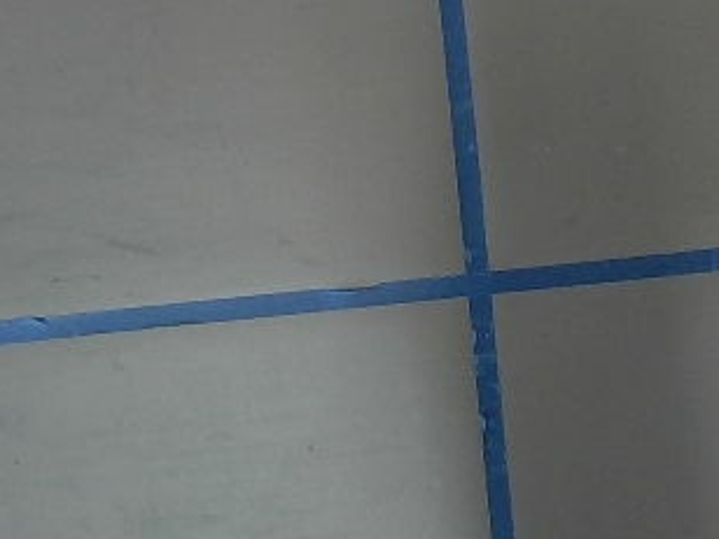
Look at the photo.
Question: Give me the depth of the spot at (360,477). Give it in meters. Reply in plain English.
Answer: Looking through the camera, the spot at (360,477) is about 0.468 m away.

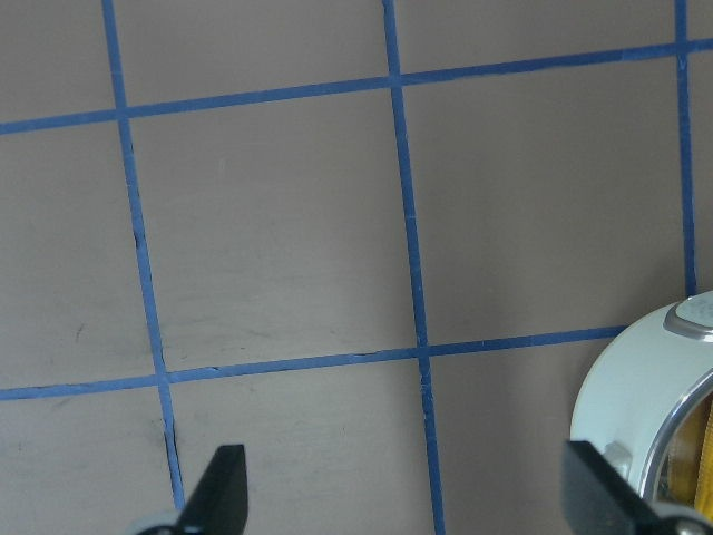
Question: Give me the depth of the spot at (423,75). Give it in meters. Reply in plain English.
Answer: Looking through the camera, the spot at (423,75) is about 0.437 m away.

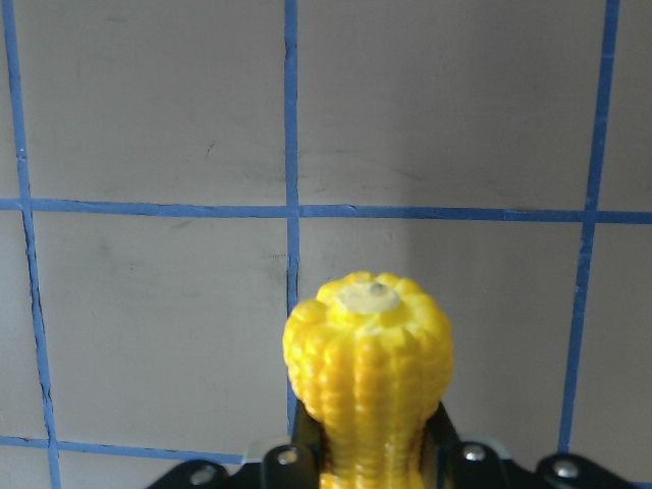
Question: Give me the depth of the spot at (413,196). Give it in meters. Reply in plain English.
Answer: Looking through the camera, the spot at (413,196) is about 0.382 m away.

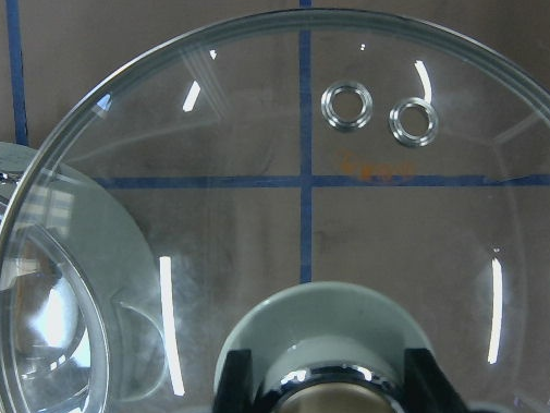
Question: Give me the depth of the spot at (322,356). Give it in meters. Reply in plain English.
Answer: Looking through the camera, the spot at (322,356) is about 0.138 m away.

